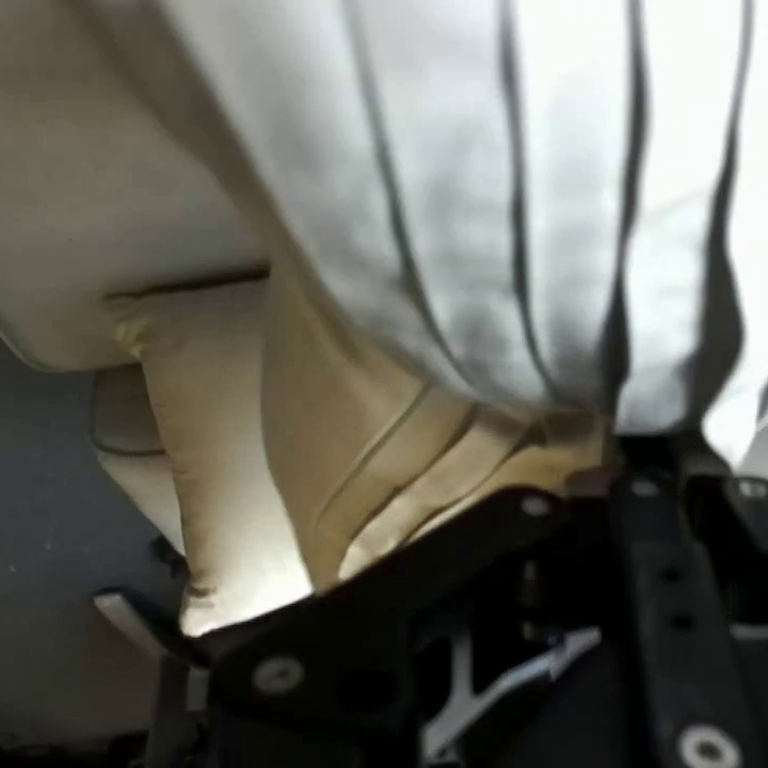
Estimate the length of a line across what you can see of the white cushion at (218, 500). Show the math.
Physical size ≈ 24.8 cm
Endpoints: (188, 290), (236, 622)
Size in pixels = √((236 − 188)² + (622 − 290)²) = 335 px
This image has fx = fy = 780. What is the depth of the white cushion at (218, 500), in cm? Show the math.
Distance = focal length × physical size / size in pixels = 780 × 24.8 / 335 = 57.7 cm
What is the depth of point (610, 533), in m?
0.116
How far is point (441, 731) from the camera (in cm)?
10.0
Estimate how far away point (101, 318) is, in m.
0.610
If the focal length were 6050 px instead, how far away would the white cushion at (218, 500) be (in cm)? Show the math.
Distance = focal length × physical size / size in pixels = 6050 × 24.8 / 335 = 447.9 cm
